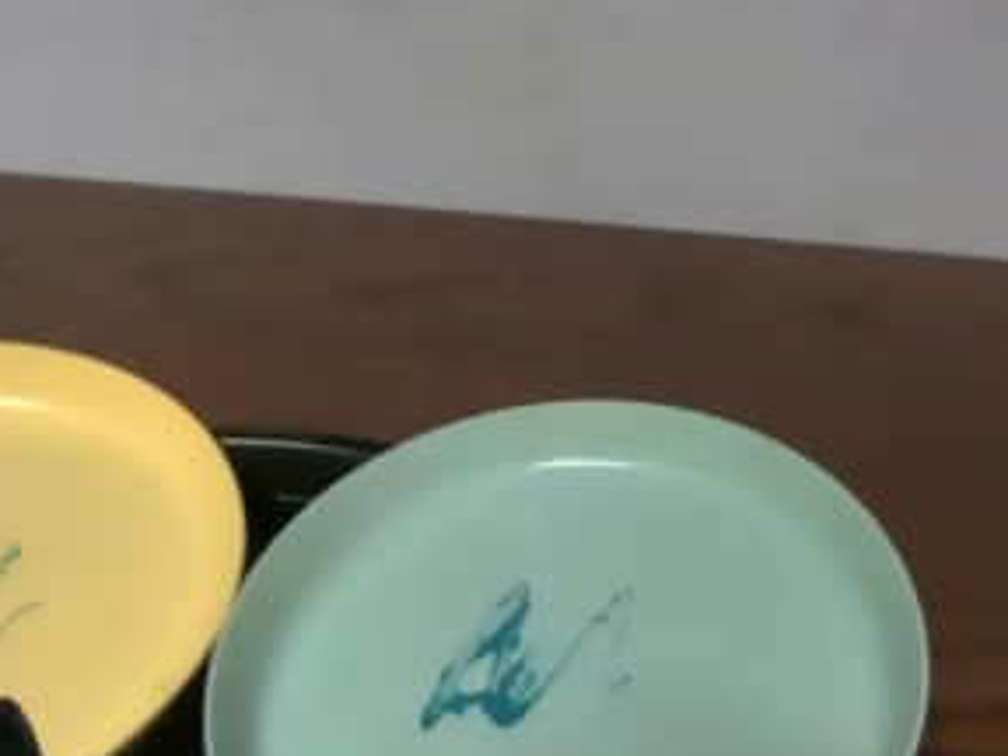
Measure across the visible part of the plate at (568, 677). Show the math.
True size ≈ 19.0 cm
Edges: (208, 696), (925, 696)
Apparent size = 925 - 208 = 717 px
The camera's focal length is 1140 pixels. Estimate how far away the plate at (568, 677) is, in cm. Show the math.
Distance from the camera = focal length * true size / apparent size = 1140 * 19.0 / 717 = 30.2 cm
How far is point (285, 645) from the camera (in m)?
0.329
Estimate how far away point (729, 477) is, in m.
0.366
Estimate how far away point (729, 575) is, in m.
0.345
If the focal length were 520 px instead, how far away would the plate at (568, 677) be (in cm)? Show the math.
Distance from the camera = focal length * true size / apparent size = 520 * 19.0 / 717 = 13.8 cm
